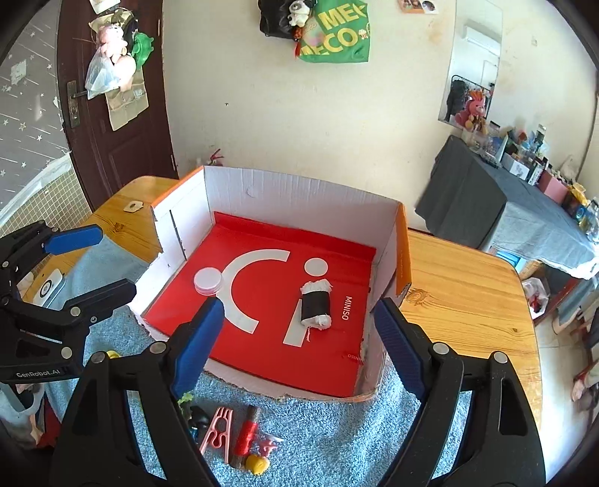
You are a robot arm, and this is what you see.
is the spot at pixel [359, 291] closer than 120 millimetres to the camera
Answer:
Nope
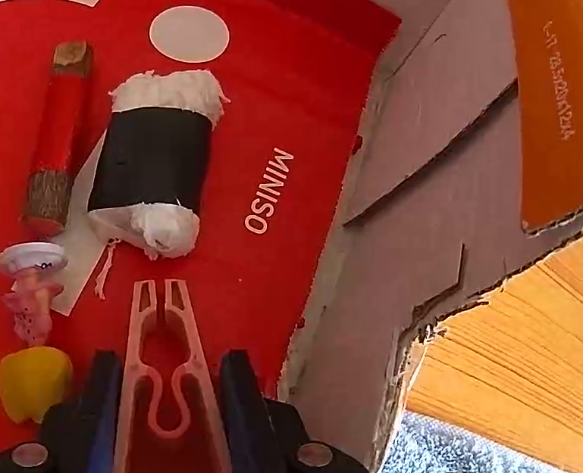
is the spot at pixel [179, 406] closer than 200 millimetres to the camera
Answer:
Yep
